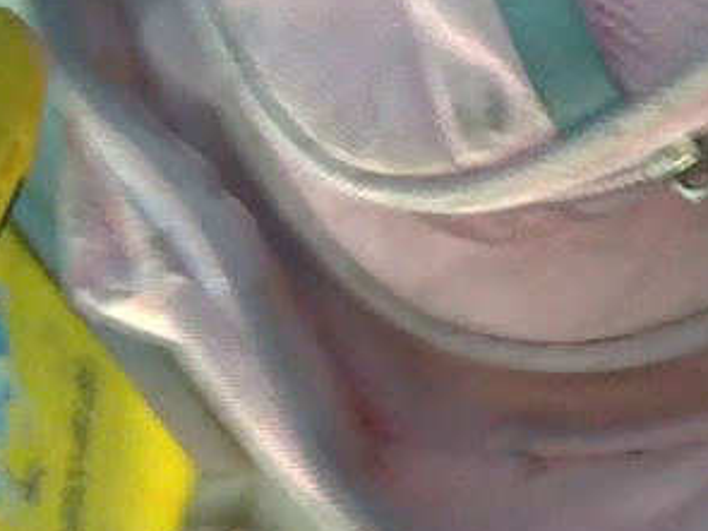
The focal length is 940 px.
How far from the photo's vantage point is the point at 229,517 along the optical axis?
0.274m

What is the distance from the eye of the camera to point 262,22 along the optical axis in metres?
0.159

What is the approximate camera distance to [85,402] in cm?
32.1

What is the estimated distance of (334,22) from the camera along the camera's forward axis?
14.7 cm

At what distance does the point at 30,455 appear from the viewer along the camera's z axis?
35.8 centimetres

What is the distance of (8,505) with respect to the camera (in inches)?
14.70

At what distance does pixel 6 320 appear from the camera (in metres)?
0.375
